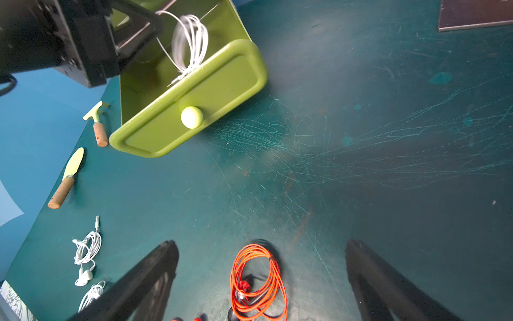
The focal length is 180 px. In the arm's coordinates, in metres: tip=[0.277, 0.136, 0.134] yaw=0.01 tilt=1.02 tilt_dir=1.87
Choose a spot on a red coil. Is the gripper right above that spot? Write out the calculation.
Red coil: pixel (257, 280)
Spot straight below the gripper: (305, 255)
Error right in the image: about -0.058 m
Error up in the image: about -0.024 m
Image right, in the arm's axes = (cos(yaw), sin(yaw)) = (cos(0.01), sin(0.01)) = (1.000, 0.010)
Image up, in the arm's axes = (-sin(yaw), cos(yaw)) = (-0.010, 1.000)
Move = error right * image right + error up * image up = -0.058 * (1.000, 0.010) + (-0.024) * (-0.010, 1.000) = (-0.058, -0.025) m
Target = tip + move = (0.277, 0.136) + (-0.058, -0.025) = (0.219, 0.111) m
Length of the move = sqrt((-0.058)^2 + (-0.025)^2) = 0.063 m
Lined up (within 0.02 m)? 0.063 >= 0.02, so no
